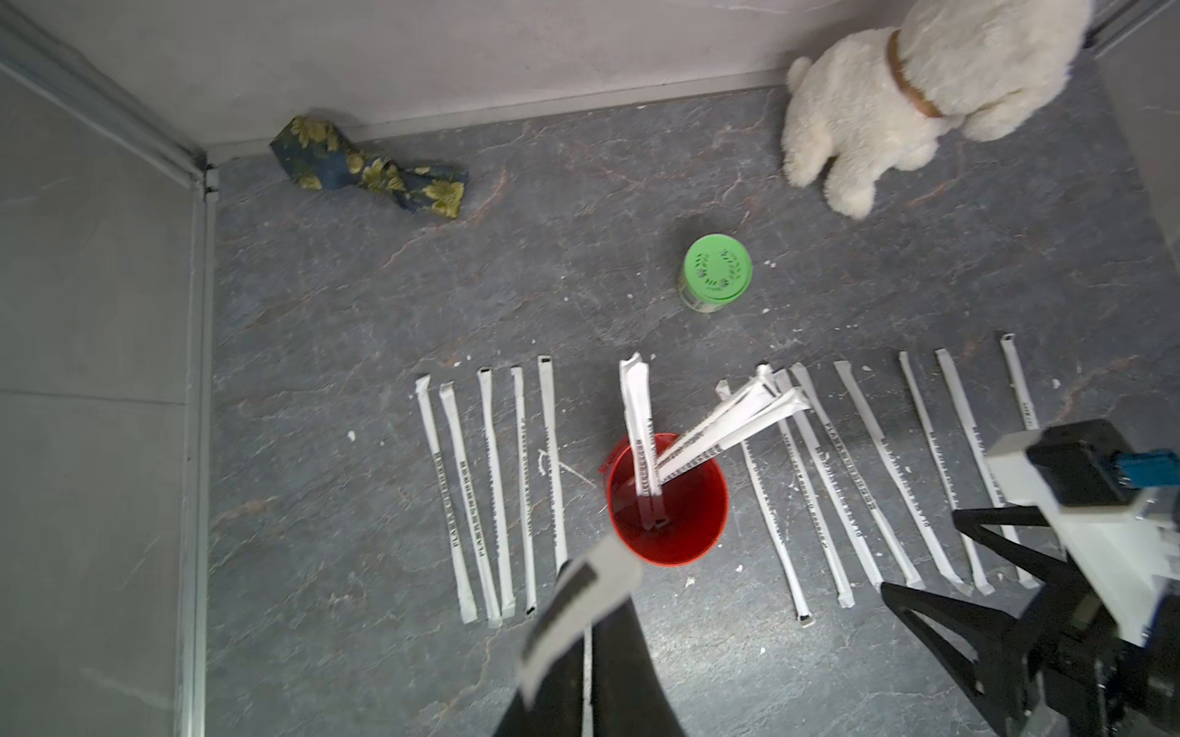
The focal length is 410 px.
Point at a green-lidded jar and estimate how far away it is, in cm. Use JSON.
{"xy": [719, 269], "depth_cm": 41.9}
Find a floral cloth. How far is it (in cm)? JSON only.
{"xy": [321, 159], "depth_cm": 45.1}
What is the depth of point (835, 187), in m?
0.46
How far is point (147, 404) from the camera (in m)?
0.45
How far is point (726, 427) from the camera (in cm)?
28.8
